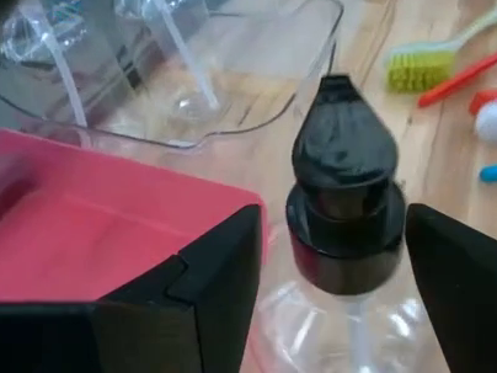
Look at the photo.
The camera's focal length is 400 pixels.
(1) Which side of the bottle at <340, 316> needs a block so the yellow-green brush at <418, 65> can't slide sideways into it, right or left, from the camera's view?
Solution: Right
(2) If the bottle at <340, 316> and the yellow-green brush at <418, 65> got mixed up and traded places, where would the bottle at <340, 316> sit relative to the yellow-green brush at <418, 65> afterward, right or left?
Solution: Right
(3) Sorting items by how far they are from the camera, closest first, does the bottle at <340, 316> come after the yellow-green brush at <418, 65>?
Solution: No
